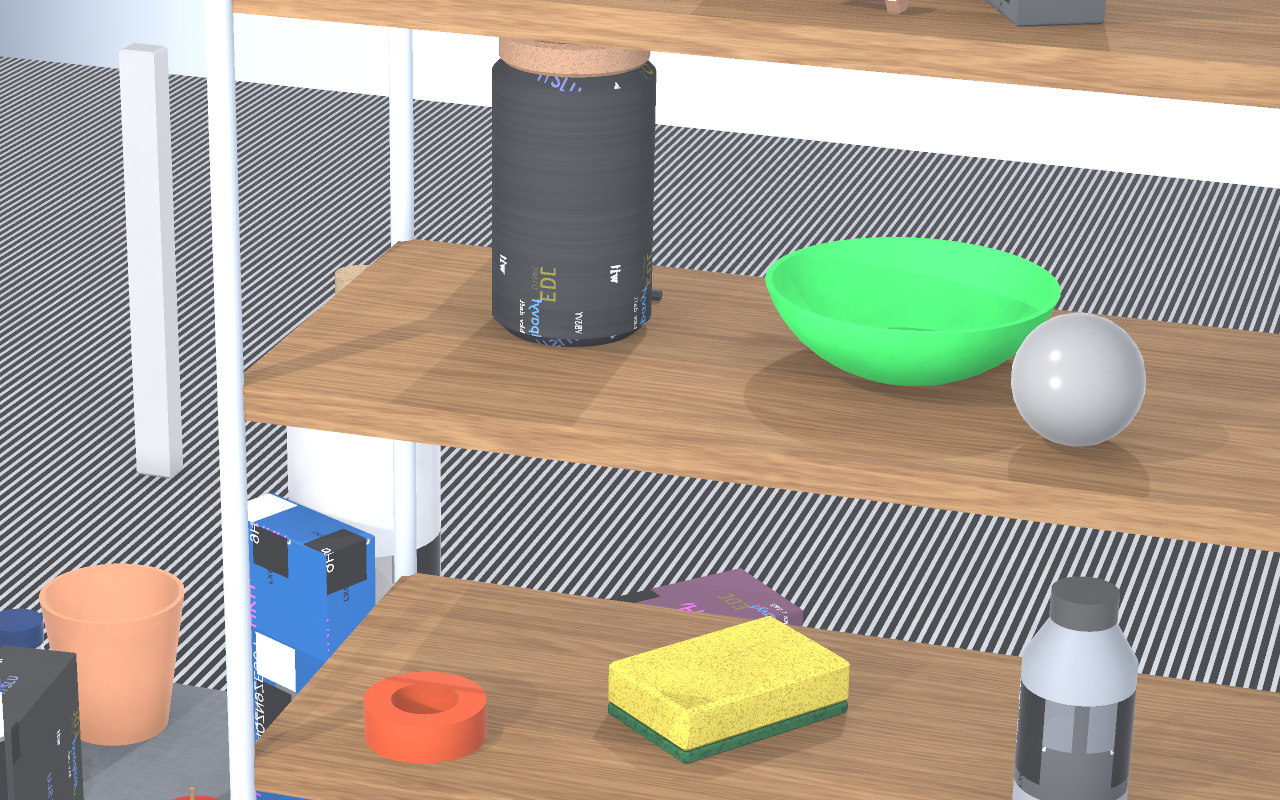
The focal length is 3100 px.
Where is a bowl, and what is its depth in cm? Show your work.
Pixel: (911, 301)
Endpoints: (778, 311), (1052, 311)
Span in pixels = 1052 − 778 = 274 px
Actual span ≈ 12.1 cm
Distance from the camera = focal length × actual span ÷ span in pixels = 3100 × 12.1 ÷ 274 = 136.9 cm
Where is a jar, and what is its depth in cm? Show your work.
Pixel: (572, 191)
Endpoints: (492, 192), (653, 192)
Span in pixels = 653 − 492 = 161 px
Actual span ≈ 7.3 cm
Distance from the camera = focal length × actual span ÷ span in pixels = 3100 × 7.3 ÷ 161 = 140.6 cm
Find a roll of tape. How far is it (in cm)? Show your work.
Pixel: (425, 717)
Endpoints: (364, 718), (486, 718)
Span in pixels = 486 − 364 = 122 px
Actual span ≈ 5.7 cm
Distance from the camera = focal length × actual span ÷ span in pixels = 3100 × 5.7 ÷ 122 = 144.8 cm
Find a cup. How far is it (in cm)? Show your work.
Pixel: (117, 646)
Endpoints: (112, 564), (112, 745)
Span in pixels = 745 − 564 = 181 px
Actual span ≈ 11.4 cm
Distance from the camera = focal length × actual span ÷ span in pixels = 3100 × 11.4 ÷ 181 = 195.2 cm
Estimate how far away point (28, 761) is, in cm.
151.9
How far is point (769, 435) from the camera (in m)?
1.323
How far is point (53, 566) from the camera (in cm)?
424.0
